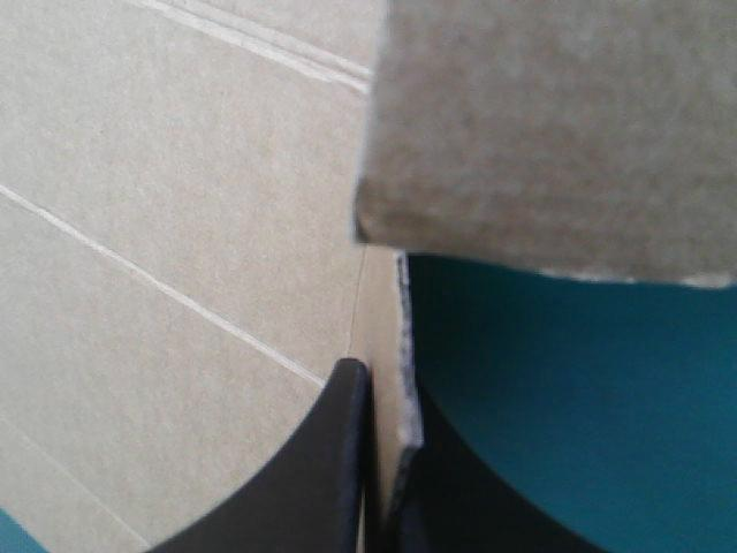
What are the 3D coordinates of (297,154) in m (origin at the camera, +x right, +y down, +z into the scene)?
(-0.019, -0.026, 0.155)

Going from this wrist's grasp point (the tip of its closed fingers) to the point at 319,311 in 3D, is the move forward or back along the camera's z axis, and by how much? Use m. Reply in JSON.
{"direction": "forward", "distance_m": 0.050}

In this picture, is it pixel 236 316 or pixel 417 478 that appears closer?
pixel 417 478

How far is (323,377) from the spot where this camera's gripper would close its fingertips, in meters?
0.06

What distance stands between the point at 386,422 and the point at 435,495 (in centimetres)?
2.0

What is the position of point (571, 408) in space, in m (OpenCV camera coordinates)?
(0.049, 0.038, 0.137)

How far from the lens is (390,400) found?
89 millimetres

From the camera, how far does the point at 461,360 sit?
15.0 centimetres

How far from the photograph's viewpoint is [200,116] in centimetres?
16.9

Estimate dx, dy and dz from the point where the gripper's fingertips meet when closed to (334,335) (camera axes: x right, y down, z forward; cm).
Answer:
(-1.1, -0.6, 5.0)

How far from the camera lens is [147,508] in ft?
0.92

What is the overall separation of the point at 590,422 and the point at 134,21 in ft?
0.55

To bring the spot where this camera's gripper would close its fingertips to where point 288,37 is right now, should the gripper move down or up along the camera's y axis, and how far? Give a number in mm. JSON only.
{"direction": "up", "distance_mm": 85}

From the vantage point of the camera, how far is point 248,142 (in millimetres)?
162

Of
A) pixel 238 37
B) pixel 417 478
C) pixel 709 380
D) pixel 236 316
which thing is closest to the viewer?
pixel 417 478

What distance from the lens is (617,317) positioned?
12.2 centimetres

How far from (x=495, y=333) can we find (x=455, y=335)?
1.1cm

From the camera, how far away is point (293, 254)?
0.555ft

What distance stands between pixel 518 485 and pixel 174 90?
5.90 inches

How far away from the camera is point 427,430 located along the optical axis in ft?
0.29

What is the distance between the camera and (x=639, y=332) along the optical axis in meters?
0.12

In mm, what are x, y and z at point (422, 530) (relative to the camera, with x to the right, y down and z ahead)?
(6, 31, 63)

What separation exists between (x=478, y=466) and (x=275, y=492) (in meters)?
0.03

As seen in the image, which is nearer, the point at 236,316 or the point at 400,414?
the point at 400,414

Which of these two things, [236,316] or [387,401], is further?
[236,316]

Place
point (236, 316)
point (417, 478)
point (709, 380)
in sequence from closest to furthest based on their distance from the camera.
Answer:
point (417, 478), point (709, 380), point (236, 316)

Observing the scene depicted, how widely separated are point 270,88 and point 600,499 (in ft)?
0.44
